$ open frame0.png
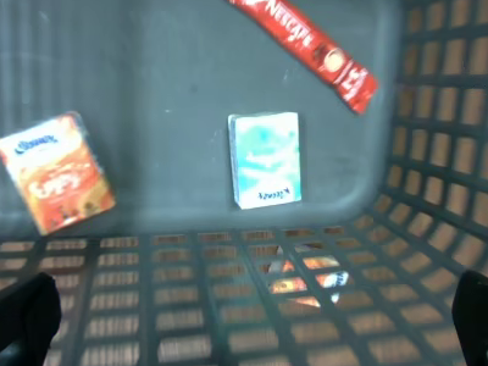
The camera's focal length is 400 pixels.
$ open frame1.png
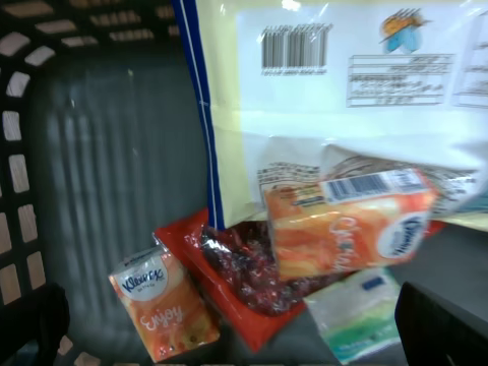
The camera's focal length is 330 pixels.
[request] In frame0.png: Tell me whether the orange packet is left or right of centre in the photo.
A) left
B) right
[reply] A
